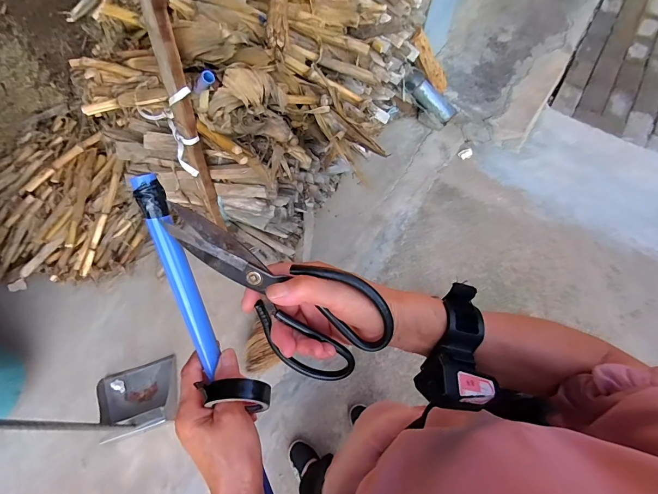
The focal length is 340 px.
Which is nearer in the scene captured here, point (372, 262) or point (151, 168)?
point (151, 168)

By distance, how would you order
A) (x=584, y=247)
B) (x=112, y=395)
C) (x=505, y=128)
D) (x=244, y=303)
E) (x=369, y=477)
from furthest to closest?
(x=505, y=128)
(x=584, y=247)
(x=112, y=395)
(x=369, y=477)
(x=244, y=303)

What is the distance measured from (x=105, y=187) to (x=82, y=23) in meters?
0.637

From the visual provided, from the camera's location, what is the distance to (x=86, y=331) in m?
1.261

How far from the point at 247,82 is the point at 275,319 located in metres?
0.513

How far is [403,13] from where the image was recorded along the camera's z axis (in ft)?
3.397

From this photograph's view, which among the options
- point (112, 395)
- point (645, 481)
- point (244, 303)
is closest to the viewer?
point (645, 481)

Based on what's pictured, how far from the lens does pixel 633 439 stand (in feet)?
0.732

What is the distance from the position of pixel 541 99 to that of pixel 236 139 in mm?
1766

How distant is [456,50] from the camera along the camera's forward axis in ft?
6.167

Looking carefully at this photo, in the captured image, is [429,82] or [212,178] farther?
[429,82]

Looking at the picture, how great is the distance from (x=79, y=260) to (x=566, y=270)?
195.6 cm

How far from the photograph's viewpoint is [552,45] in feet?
6.455

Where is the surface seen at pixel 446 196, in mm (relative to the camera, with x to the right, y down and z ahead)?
(543, -233, 1584)

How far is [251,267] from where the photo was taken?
0.273 m

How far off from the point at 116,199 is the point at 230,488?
1417mm

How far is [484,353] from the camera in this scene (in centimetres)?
30.7

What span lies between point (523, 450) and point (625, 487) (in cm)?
5.3

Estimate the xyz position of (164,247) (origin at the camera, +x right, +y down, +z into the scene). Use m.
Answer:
(-0.134, 0.001, 0.279)

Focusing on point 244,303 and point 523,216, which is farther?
point 523,216

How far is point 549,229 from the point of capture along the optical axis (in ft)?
4.901

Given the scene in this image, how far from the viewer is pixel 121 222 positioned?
55.02 inches

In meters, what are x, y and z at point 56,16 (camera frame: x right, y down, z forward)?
(-1.072, -0.907, 1.346)
